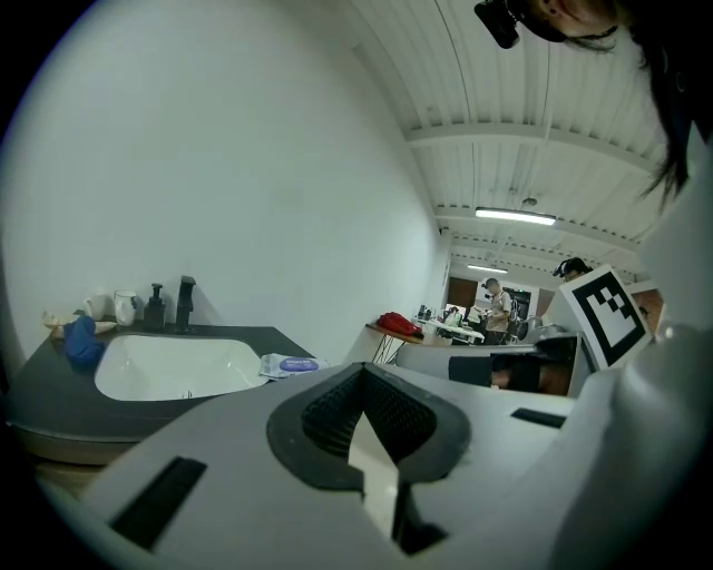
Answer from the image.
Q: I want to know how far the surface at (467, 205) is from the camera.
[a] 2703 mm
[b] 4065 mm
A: [a] 2703 mm
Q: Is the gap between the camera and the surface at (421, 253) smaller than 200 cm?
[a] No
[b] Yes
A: [a] No
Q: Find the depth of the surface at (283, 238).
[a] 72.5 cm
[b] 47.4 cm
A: [a] 72.5 cm
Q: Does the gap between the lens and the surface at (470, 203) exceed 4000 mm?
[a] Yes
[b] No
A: [b] No
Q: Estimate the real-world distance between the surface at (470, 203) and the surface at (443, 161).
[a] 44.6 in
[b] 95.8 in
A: [a] 44.6 in
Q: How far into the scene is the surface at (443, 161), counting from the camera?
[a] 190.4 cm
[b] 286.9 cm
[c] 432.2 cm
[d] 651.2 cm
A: [a] 190.4 cm
